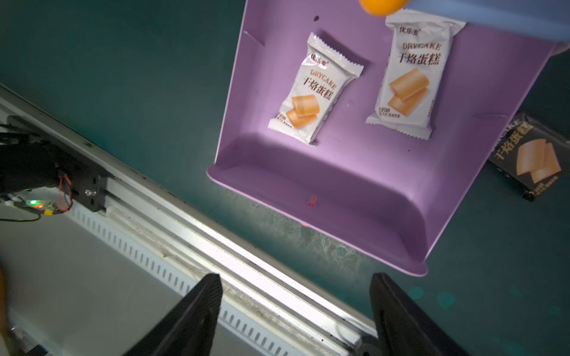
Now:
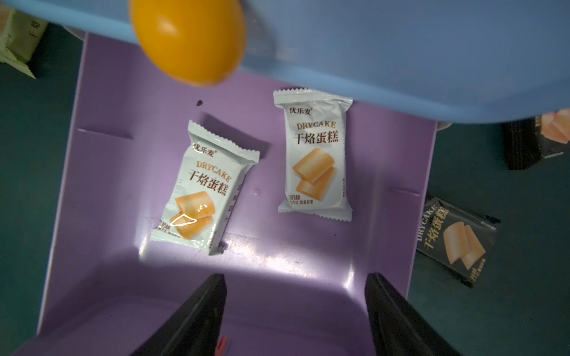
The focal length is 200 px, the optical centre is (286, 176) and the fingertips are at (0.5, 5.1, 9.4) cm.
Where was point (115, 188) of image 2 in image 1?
[252, 83]
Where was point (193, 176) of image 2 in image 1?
[306, 81]
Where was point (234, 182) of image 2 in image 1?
[338, 90]
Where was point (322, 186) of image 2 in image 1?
[411, 104]
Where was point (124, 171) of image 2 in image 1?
[257, 71]
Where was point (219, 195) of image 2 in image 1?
[324, 99]
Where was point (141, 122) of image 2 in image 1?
[271, 31]
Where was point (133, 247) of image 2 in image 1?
[254, 131]
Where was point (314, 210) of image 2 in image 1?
[398, 124]
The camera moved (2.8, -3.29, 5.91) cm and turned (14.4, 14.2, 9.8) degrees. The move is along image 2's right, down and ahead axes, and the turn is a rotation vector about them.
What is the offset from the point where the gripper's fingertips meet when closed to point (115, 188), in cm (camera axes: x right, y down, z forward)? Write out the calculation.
In image 1: (252, 83)
Lens distortion: small
Without the rotation = (252, 83) rotated by (-14.4, -14.2, -9.8) degrees = (191, 145)
Shift in x = 191 - 115 = 76 px
Pixels from centre = 191 - 286 = -95 px
Depth = (focal length · move right - pixels from centre · move ahead) / shift = (200 · 2.8 - (-95) · 5.91) / 76 = (560 - (-561.45)) / 76 = 1121.45 / 76 = 14.8 cm
Right of the camera = (x - centre x) · depth / focal length = (115 - 286) · 14.8 / 200 = -12.7 cm
Down from the camera = (y - centre y) · depth / focal length = (188 - 176) · 14.8 / 200 = 0.9 cm
From the fingertips = (right, down, depth) - fingertips = (-12.7, 0.9, 14.8) - (0.5, 5.1, 9.4) = (-13.2, -4.2, 5.4) cm
Would the fingertips close on that exact spot? no
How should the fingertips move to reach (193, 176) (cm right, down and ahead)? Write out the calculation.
In image 1: (306, 81)
Lens distortion: small
Without the rotation = (306, 81) rotated by (-14.4, -14.2, -9.8) degrees = (245, 138)
Shift in x = 245 - 193 = 52 px
Pixels from centre = 245 - 286 = -41 px
Depth = (focal length · move right - pixels from centre · move ahead) / shift = (200 · 2.8 - (-41) · 5.91) / 52 = (560 - (-242.31)) / 52 = 802.31 / 52 = 15.4 cm
Right of the camera = (x - centre x) · depth / focal length = (193 - 286) · 15.4 / 200 = -7.2 cm
Down from the camera = (y - centre y) · depth / focal length = (176 - 176) · 15.4 / 200 = 0.0 cm
From the fingertips = (right, down, depth) - fingertips = (-7.2, 0.0, 15.4) - (0.5, 5.1, 9.4) = (-7.7, -5.1, 6.0) cm
Would the fingertips close on that exact spot? no
